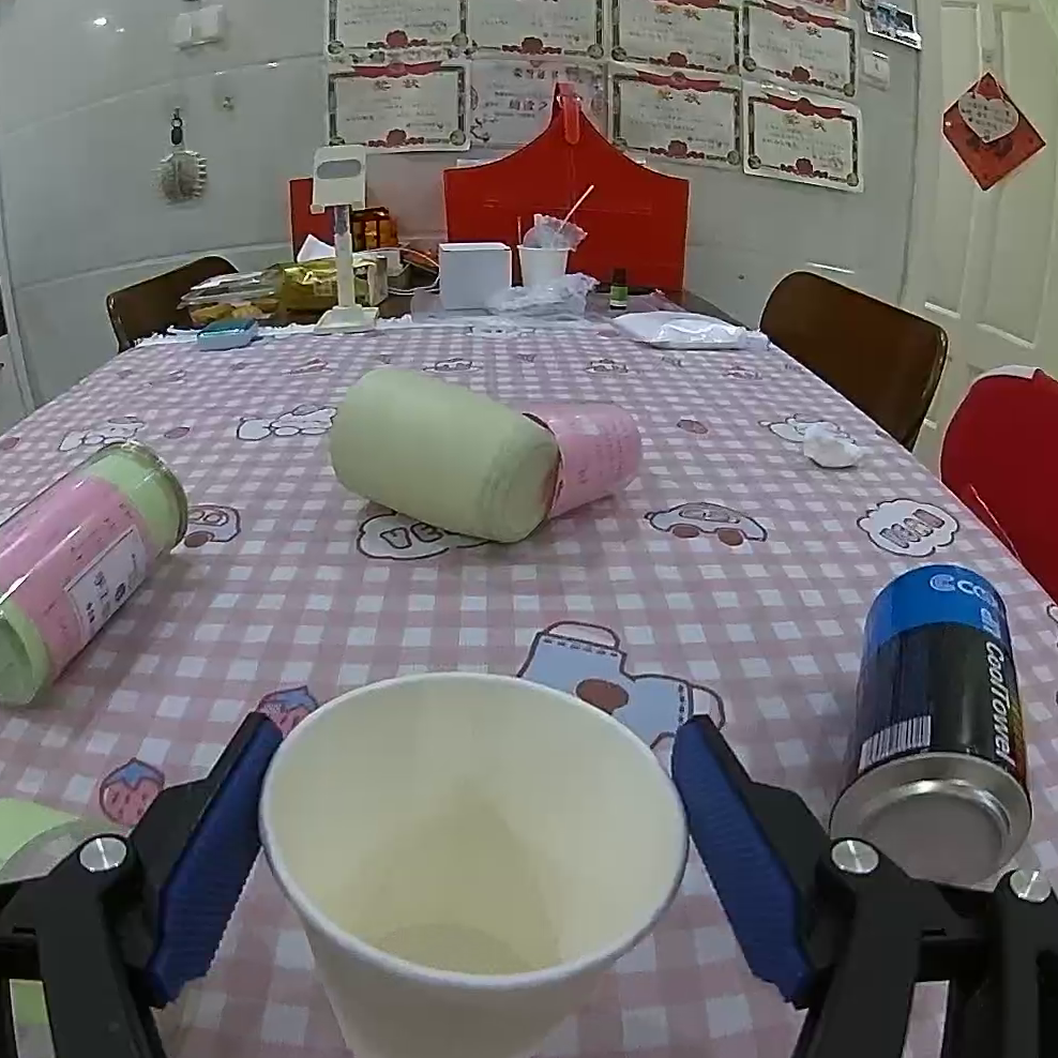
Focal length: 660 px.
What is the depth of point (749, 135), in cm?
101.7
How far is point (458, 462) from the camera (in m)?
0.30
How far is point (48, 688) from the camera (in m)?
0.24
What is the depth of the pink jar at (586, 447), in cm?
35.4
